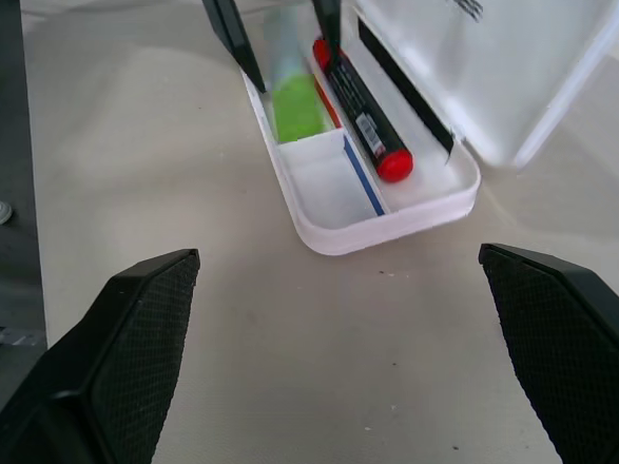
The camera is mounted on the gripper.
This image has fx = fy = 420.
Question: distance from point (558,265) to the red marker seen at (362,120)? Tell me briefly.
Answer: Straight line: 16.5 cm.

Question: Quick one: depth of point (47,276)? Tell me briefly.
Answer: Maybe 20.3 cm.

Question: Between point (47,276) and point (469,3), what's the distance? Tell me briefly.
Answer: Around 24.0 cm, point to point.

